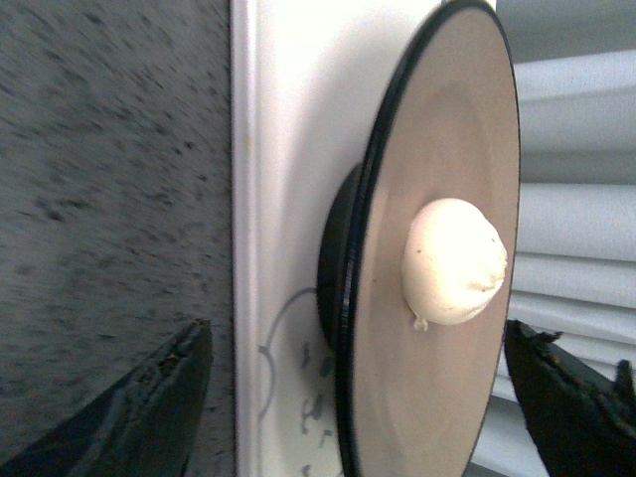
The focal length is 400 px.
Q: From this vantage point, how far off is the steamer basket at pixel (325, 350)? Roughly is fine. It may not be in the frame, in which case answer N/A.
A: N/A
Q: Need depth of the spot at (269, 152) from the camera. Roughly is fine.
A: 12cm.
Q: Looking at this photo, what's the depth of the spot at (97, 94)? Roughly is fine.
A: 8cm.
